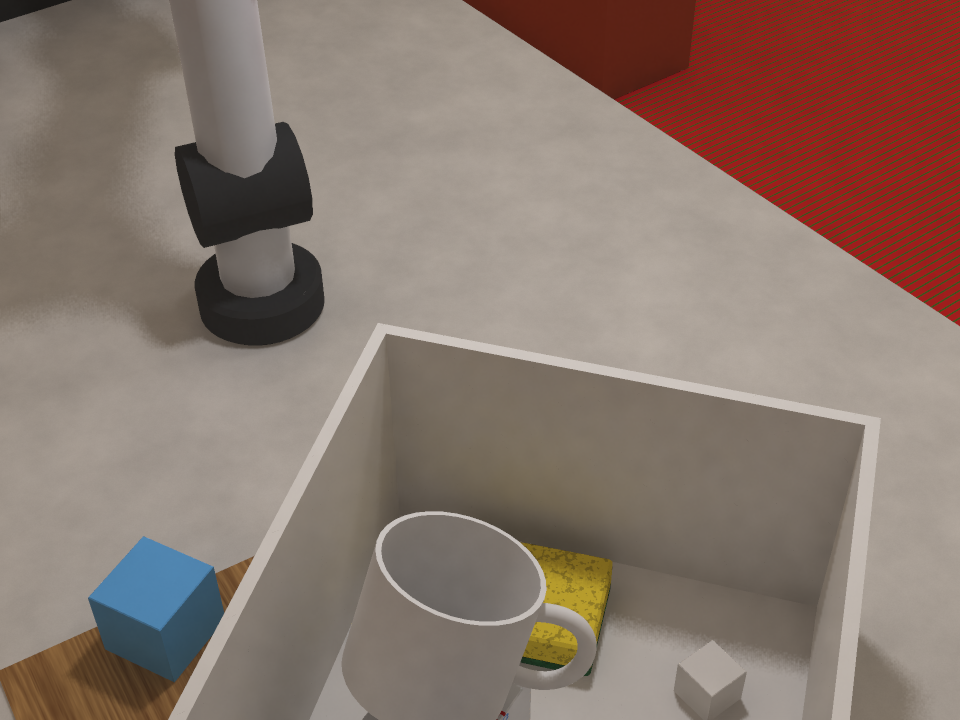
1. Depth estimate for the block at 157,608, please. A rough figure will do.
Roughly 32 inches from the viewpoint.
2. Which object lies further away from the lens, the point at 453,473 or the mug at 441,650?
the point at 453,473
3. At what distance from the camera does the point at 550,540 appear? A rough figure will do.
Looks like 35 inches.
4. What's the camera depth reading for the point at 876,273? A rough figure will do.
44 inches or so.
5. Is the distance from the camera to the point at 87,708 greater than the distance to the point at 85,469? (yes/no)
No.
